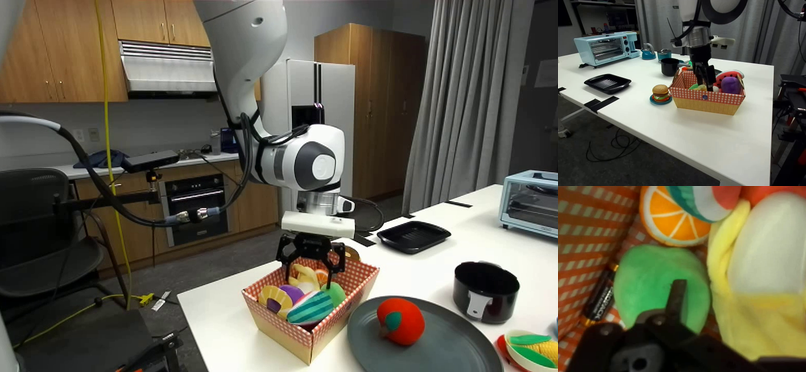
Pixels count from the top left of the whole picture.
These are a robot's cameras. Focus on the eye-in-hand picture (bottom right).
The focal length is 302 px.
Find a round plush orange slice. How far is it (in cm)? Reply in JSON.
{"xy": [670, 219], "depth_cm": 17.9}
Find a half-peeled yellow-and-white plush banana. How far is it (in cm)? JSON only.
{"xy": [771, 274], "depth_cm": 15.4}
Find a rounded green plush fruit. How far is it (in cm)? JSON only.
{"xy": [661, 279], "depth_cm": 17.0}
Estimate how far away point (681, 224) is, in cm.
18.1
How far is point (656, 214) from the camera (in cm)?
17.9
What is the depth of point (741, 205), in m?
0.163
